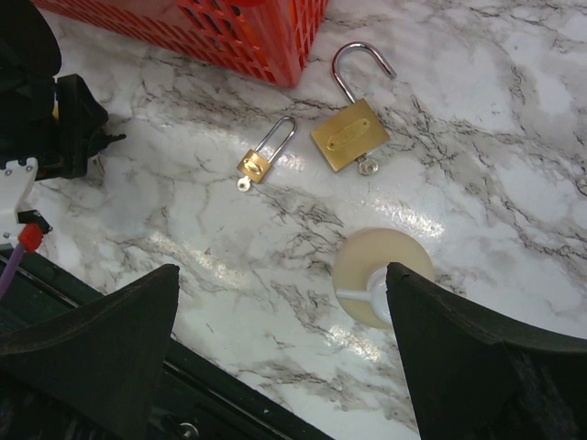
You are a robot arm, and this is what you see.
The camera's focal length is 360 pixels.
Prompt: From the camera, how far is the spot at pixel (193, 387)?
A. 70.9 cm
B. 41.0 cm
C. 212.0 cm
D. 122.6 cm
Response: B

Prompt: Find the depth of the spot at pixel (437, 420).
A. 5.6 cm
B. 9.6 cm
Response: B

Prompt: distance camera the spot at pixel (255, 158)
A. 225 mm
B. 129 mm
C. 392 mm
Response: C

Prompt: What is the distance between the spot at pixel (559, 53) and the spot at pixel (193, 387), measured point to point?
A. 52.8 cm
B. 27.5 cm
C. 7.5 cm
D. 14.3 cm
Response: A

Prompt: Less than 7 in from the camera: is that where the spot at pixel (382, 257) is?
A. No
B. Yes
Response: A

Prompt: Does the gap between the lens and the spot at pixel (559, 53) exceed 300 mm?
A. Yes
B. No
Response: A

